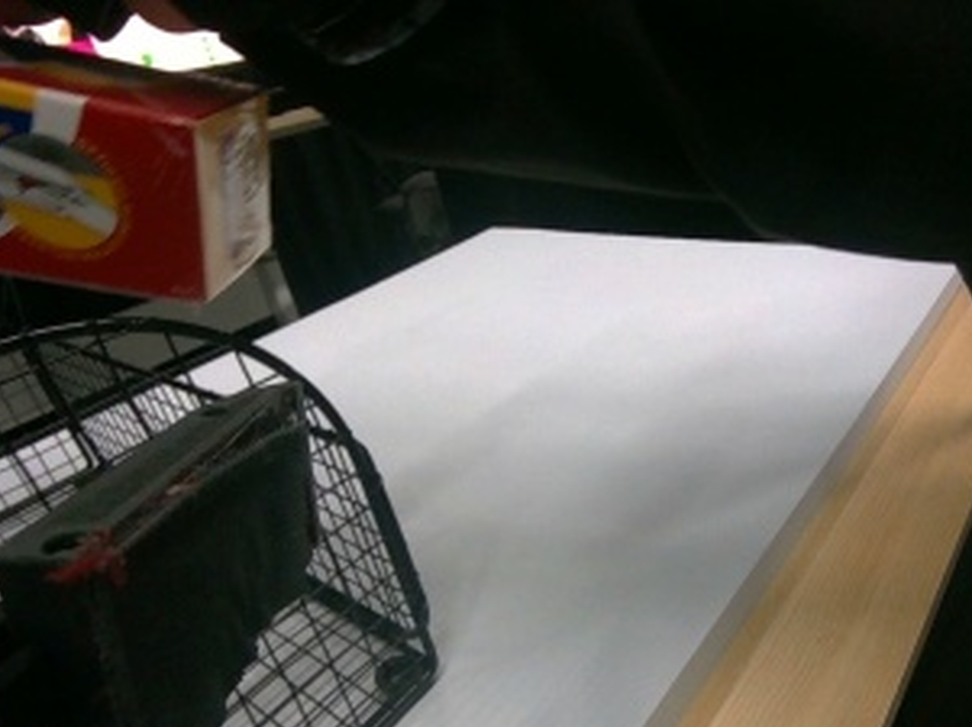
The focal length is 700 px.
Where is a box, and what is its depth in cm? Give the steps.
Location: (88, 159)
Edges: (64, 283), (100, 63)
Span in pixels = sqrt((100 - 64)^2 + (283 - 63)^2) = 223 px
Actual span: about 5.9 cm
Depth = focal length * actual span / span in pixels = 700 * 5.9 / 223 = 18.5 cm
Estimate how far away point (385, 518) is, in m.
0.230
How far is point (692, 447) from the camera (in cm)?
36.9
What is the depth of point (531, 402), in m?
0.440
